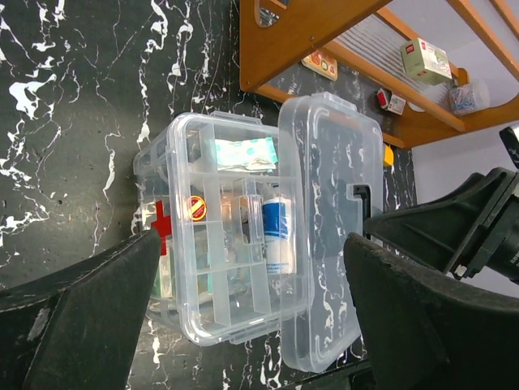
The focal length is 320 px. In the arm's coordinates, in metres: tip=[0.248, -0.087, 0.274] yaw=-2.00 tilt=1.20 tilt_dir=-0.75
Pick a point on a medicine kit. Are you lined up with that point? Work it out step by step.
Medicine kit: at (222, 176)
Spot straight below the gripper: (101, 252)
Gap right in the picture ~ 0.072 m
Gap up in the picture ~ 0.073 m
Picture right, in the arm's axes = (cos(yaw), sin(yaw)) = (cos(-2.00), sin(-2.00)) = (-0.416, -0.909)
Picture up, in the arm's axes = (-sin(yaw), cos(yaw)) = (0.909, -0.416)
Move = gap right * picture right + gap up * picture up = 0.072 * (-0.416, -0.909) + 0.073 * (0.909, -0.416) = (0.036, -0.096) m
New position = tip + move = (0.248, -0.087) + (0.036, -0.096) = (0.284, -0.183) m
Distance to move = sqrt(0.036**2 + (-0.096)**2) = 0.103 m
Lined up (within 0.02 m)? 0.103 >= 0.02, so no
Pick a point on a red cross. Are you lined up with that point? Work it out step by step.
Red cross: at (163, 223)
Spot straight below the gripper: (101, 252)
Gap right in the picture ~ 0.039 m
Gap up in the picture ~ 0.029 m
Picture right, in the arm's axes = (cos(yaw), sin(yaw)) = (cos(-2.00), sin(-2.00)) = (-0.416, -0.909)
Picture up, in the arm's axes = (-sin(yaw), cos(yaw)) = (0.909, -0.416)
Move = gap right * picture right + gap up * picture up = 0.039 * (-0.416, -0.909) + 0.029 * (0.909, -0.416) = (0.010, -0.048) m
New position = tip + move = (0.248, -0.087) + (0.010, -0.048) = (0.258, -0.135) m
Distance to move = sqrt(0.010**2 + (-0.048)**2) = 0.049 m
Lined up (within 0.02 m)? 0.049 >= 0.02, so no
